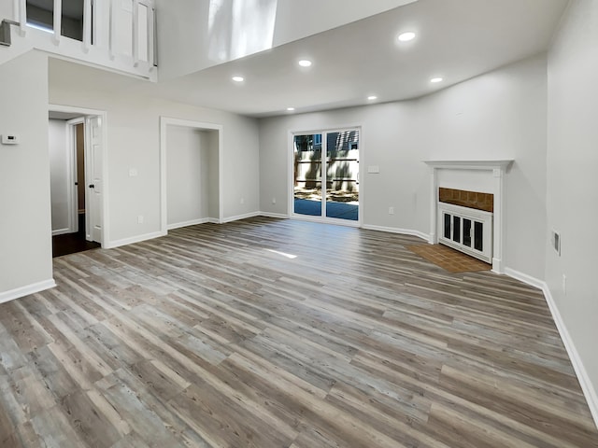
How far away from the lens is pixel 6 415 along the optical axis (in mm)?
1634

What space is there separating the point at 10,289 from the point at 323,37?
12.6 ft

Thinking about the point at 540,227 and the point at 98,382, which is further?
the point at 540,227

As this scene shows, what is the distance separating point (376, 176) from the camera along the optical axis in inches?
253

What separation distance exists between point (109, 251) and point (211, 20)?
3.52 m

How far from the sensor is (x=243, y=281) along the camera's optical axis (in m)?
3.60

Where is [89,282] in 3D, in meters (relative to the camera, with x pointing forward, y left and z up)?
(3.58, 2.30, -0.64)

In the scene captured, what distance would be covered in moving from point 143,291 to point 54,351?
111cm

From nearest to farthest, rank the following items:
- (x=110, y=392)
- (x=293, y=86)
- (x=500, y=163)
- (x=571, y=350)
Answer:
(x=110, y=392) → (x=571, y=350) → (x=500, y=163) → (x=293, y=86)

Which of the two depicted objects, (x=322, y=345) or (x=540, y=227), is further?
(x=540, y=227)

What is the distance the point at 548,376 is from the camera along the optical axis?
6.39 ft

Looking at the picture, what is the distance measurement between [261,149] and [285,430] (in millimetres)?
7187

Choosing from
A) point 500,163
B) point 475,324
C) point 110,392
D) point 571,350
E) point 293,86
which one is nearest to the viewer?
point 110,392

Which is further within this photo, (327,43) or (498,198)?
(498,198)

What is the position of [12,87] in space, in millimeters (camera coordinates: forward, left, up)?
(3057, 2682, 1282)

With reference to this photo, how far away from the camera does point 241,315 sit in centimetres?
278

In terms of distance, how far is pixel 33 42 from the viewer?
3262 mm

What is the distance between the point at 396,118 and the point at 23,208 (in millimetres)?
5611

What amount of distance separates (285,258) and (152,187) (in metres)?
2.90

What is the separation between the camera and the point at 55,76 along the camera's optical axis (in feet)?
14.1

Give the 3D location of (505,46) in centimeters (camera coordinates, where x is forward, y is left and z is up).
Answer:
(322, -204, 176)

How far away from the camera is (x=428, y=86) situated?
16.0 ft

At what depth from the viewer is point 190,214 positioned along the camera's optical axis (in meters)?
7.14
